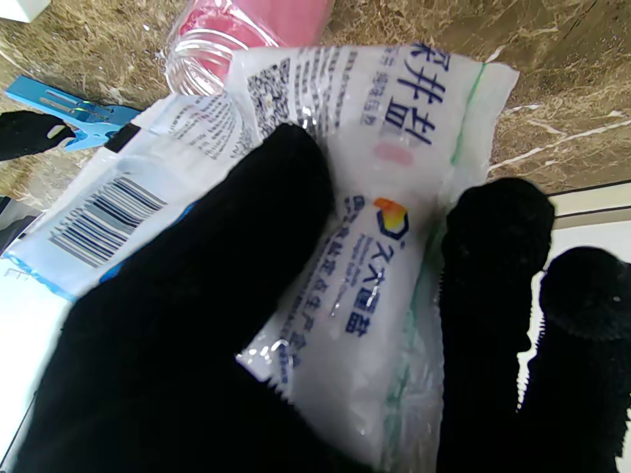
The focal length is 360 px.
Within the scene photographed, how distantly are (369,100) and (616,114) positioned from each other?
12.79 inches

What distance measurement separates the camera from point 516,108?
0.983 feet

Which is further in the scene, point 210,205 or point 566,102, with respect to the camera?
point 566,102

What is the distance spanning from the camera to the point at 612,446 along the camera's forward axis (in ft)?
0.249

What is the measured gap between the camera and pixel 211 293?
2.49 inches

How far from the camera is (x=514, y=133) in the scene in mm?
324

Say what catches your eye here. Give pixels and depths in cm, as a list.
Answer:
- bag (350, 217): 7.6 cm

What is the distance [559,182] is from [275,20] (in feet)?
1.144

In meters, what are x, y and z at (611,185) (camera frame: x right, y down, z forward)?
(0.324, -0.056, 0.358)

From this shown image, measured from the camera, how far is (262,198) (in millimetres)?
71

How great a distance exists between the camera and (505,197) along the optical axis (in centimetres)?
7.2

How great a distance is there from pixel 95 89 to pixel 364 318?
438 millimetres

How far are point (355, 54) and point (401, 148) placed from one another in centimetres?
2.5

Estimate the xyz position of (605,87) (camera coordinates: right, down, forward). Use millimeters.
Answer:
(230, -119, 261)

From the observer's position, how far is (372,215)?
0.075 m

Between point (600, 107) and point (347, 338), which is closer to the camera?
point (347, 338)

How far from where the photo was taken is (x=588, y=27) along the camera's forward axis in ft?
0.744
